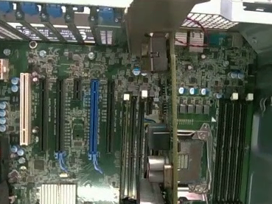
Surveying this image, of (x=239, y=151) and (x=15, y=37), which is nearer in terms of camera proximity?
(x=15, y=37)

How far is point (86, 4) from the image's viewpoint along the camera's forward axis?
0.212 m

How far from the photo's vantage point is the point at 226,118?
375 mm

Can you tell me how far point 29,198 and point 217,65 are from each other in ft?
0.959

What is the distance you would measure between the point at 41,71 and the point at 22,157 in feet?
0.357

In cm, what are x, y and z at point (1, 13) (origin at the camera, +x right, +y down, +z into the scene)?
(-11.2, -7.3, 24.5)

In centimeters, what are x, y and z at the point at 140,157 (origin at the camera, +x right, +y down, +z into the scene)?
(0.6, 7.1, 36.7)

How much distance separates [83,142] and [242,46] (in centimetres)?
23.4

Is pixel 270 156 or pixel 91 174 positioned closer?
pixel 270 156

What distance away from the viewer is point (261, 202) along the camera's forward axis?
1.133ft

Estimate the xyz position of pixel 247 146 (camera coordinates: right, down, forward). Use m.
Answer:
(0.148, 0.060, 0.380)

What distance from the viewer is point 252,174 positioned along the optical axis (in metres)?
0.373

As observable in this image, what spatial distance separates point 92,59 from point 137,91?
0.223 feet

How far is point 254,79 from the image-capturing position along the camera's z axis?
14.82 inches

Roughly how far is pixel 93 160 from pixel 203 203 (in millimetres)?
157

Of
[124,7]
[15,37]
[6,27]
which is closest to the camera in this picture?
[124,7]

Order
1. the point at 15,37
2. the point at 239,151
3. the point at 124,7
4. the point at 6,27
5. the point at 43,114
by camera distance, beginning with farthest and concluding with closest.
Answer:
the point at 239,151
the point at 43,114
the point at 15,37
the point at 6,27
the point at 124,7

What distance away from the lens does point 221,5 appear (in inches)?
8.66

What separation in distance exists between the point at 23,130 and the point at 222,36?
0.876 ft

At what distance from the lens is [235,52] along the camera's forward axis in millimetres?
375

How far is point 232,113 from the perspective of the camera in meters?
0.375

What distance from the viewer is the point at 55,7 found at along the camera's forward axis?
23.7cm

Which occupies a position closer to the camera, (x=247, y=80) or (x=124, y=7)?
(x=124, y=7)
